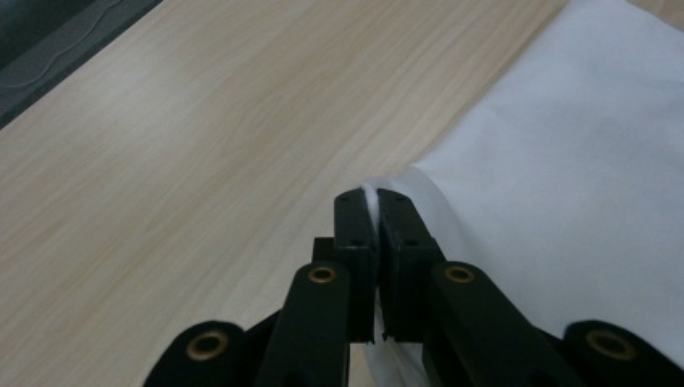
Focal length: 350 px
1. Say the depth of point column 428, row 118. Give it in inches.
The distance from the camera to point column 428, row 118 comes out to 9.6 inches.
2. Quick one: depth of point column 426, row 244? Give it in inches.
Seen from the camera, point column 426, row 244 lies at a depth of 3.1 inches.
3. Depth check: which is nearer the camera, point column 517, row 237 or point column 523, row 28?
For point column 517, row 237 versus point column 523, row 28, closer to the camera is point column 517, row 237.
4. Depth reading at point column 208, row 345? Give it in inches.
From the viewpoint of this photo, point column 208, row 345 is 2.2 inches away.
